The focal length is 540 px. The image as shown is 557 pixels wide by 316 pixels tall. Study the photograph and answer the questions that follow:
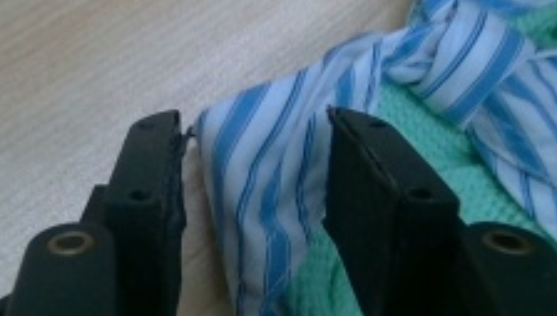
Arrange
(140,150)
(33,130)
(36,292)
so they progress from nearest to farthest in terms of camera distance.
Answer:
1. (36,292)
2. (140,150)
3. (33,130)

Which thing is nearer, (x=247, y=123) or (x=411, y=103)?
(x=247, y=123)

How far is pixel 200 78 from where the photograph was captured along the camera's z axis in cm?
13.1

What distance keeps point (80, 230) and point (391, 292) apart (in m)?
0.042

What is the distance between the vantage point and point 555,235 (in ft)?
0.416

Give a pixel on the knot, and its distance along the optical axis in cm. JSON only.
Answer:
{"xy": [453, 51], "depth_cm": 12.3}

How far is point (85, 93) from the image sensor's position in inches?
4.87

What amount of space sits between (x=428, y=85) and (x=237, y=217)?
0.052 meters

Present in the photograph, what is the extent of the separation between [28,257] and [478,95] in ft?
0.326

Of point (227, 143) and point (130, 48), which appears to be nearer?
point (227, 143)

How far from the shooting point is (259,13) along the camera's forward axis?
0.137 metres

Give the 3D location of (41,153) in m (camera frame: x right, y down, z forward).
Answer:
(-0.055, -0.001, 0.119)

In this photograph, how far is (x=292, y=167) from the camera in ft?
0.324

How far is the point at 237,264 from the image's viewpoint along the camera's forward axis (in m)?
0.113

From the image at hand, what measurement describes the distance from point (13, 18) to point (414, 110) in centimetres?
9.8

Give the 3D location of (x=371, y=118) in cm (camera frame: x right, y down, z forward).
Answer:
(1.5, -0.7, 9.4)

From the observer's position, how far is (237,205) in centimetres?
11.0

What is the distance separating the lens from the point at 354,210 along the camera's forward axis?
0.285 ft
